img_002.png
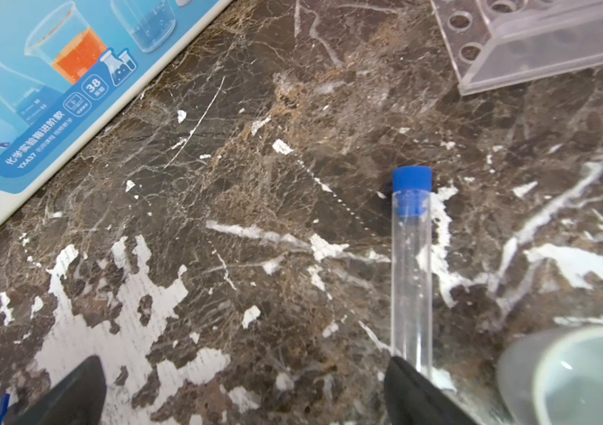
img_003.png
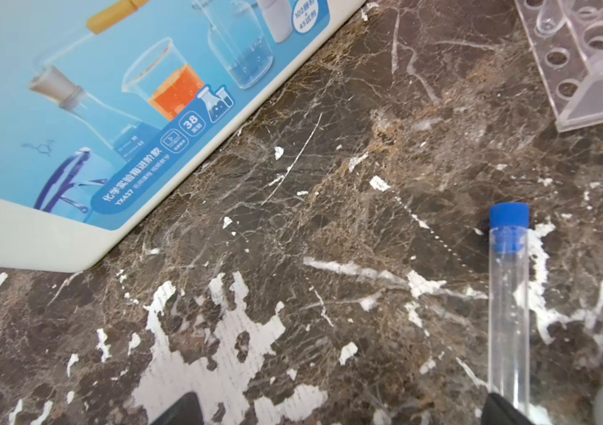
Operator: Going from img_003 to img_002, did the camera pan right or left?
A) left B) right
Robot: B
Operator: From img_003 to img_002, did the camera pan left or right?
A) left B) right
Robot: B
